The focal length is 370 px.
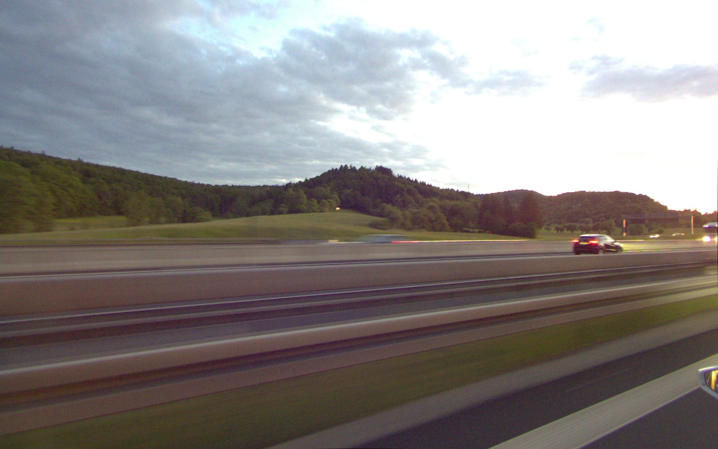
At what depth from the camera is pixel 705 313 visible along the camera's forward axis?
6.95m

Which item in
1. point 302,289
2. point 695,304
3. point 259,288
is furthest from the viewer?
point 695,304

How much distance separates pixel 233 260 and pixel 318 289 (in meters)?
15.8

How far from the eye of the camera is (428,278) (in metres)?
3.46

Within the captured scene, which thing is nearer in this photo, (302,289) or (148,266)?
(302,289)

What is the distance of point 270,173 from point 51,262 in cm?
1398

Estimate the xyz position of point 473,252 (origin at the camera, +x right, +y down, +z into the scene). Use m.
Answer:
(7.77, 1.66, 25.59)

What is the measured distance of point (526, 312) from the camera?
397cm

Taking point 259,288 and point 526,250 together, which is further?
point 526,250

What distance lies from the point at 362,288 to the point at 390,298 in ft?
11.5

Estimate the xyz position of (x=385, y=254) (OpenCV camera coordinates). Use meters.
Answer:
(1.43, 1.58, 21.91)

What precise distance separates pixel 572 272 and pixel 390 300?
2913mm

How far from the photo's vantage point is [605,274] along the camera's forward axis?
10.3 metres

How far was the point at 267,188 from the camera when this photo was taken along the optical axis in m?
5.31

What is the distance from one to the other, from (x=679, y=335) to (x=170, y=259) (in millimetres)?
16956

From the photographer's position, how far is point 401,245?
22648 mm

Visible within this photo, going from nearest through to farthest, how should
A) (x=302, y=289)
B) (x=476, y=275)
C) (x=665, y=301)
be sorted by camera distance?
(x=302, y=289), (x=476, y=275), (x=665, y=301)

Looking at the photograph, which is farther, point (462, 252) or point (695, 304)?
point (462, 252)

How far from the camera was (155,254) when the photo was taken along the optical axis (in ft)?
52.3

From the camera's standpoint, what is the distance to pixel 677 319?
21.0ft

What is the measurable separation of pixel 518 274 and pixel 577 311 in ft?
3.08

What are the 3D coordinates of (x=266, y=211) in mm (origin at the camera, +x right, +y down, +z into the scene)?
(-1365, -214, 5268)

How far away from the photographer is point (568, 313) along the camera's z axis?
4.26 metres
